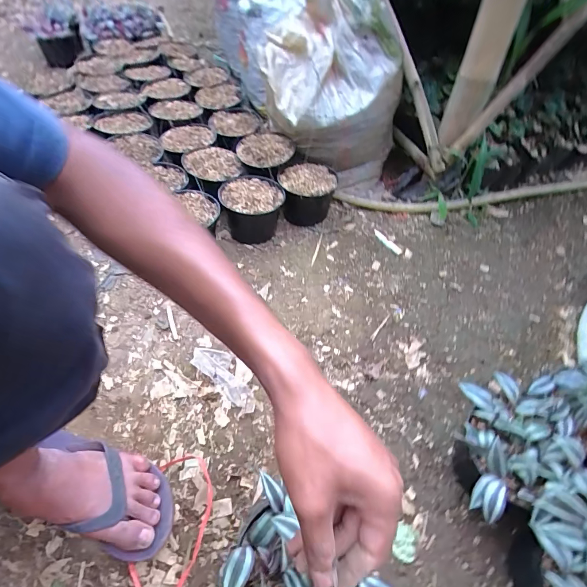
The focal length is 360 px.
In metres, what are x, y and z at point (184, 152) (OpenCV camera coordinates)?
(-0.278, -0.359, 0.904)

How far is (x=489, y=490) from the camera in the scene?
44.5cm

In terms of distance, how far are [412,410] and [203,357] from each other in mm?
382

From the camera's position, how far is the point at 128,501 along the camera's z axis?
0.48 metres

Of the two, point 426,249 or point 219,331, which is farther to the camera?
point 426,249

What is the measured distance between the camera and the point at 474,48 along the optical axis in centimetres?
75.1

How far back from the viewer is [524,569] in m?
0.49

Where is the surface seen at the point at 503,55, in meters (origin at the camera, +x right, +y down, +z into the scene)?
(0.444, -0.503, 0.752)

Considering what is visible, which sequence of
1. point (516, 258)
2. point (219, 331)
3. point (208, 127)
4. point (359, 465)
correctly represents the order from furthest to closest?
point (208, 127) > point (516, 258) > point (219, 331) > point (359, 465)

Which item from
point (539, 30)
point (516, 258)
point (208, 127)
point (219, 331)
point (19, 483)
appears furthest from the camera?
point (208, 127)

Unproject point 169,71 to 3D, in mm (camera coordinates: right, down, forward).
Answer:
(-407, -729, 1169)

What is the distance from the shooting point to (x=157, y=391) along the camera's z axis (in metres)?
0.60

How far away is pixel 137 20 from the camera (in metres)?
1.38

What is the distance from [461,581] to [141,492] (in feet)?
1.48

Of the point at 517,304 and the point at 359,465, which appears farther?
the point at 517,304

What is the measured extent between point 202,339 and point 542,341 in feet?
2.22

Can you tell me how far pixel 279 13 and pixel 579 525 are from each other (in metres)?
1.37

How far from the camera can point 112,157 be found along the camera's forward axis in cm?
27.3

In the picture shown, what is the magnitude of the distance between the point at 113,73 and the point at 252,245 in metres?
0.80

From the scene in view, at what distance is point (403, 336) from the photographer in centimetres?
71.6

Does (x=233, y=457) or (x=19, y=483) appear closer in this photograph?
(x=19, y=483)

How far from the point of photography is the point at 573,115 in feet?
3.50

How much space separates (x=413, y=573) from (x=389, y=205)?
0.78 metres
